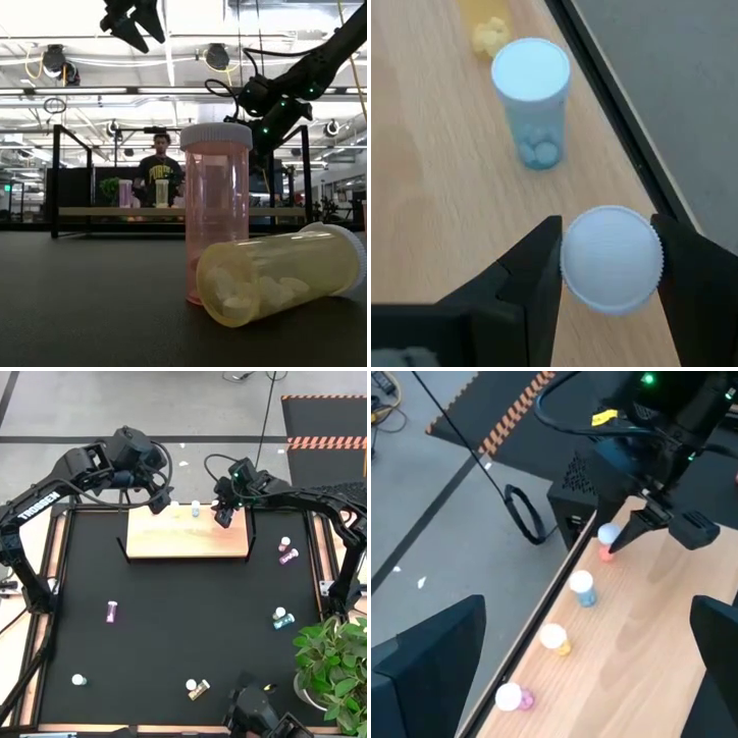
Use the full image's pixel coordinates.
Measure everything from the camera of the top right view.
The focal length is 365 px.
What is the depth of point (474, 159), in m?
0.173
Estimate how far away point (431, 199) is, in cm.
16.5
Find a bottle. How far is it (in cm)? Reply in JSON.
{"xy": [612, 257], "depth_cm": 9.1}
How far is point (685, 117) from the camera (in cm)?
123.7
